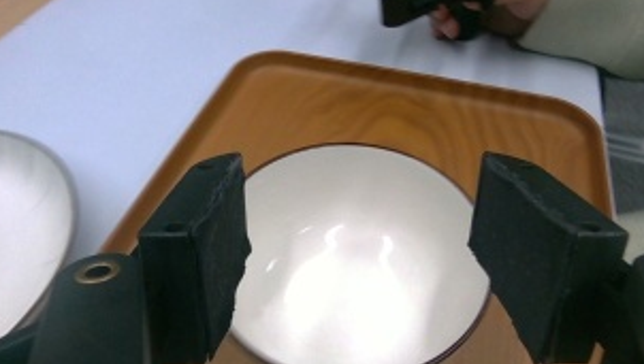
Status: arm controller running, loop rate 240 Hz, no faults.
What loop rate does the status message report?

240 Hz

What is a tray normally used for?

Carrying or serving items

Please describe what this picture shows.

Two black gripper jaws are over a round white dish with a dark rim on a brown wood-grain tray, with another white dish at the left and part of a person's hand at the top right.

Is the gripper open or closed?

The gripper is open.

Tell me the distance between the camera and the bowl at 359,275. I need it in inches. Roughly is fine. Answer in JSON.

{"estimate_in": 8}

